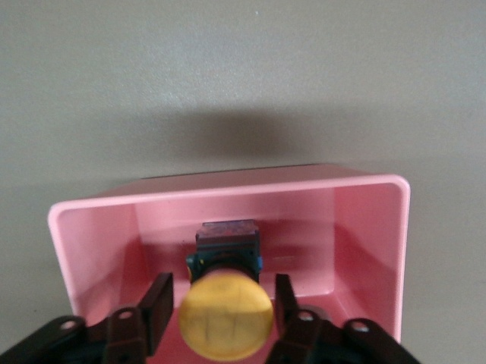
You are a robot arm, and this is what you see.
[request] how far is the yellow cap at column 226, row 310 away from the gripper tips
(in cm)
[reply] 4.8 centimeters
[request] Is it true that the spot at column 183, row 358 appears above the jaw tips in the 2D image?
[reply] no
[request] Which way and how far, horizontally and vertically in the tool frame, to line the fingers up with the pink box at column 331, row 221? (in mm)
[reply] 69 millimeters right; 30 millimeters up
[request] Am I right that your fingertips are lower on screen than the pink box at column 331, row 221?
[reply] yes
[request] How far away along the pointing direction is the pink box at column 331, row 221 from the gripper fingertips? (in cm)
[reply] 3.6 centimeters
